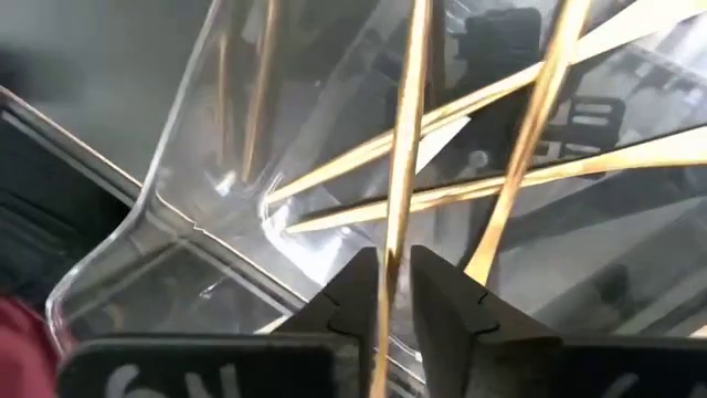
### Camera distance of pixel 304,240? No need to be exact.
Looks like 23 centimeters.

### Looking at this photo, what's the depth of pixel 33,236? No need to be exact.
Roughly 52 centimeters from the viewpoint.

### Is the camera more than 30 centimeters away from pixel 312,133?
no

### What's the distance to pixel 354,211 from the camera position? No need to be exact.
About 21 centimeters from the camera.

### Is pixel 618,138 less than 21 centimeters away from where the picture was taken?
yes

